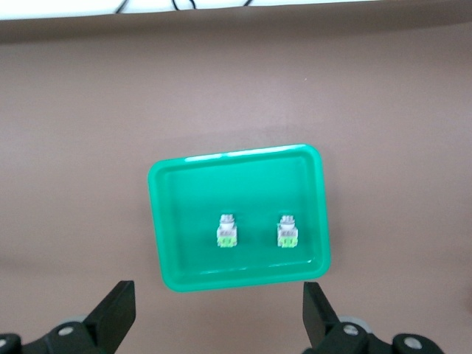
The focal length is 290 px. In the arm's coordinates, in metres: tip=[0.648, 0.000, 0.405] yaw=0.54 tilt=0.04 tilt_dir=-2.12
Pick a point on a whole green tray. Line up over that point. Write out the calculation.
Whole green tray: at (258, 184)
Going straight down, the gripper lands at: (241, 188)
Offset right in the image ≈ 0.034 m
Offset up in the image ≈ 0.008 m
Image right, in the arm's axes = (cos(yaw), sin(yaw)) = (cos(0.54), sin(0.54)) = (0.858, 0.514)
Image up, in the arm's axes = (-sin(yaw), cos(yaw)) = (-0.514, 0.858)
Move = offset right * image right + offset up * image up = 0.034 * (0.858, 0.514) + 0.008 * (-0.514, 0.858) = (0.025, 0.024) m
Goal = tip + move = (0.648, 0.000) + (0.025, 0.024) = (0.673, 0.024) m
Distance to move = sqrt(0.025^2 + 0.024^2) = 0.035 m
Lined up before the move (within 0.02 m)? 0.035 >= 0.02, so no
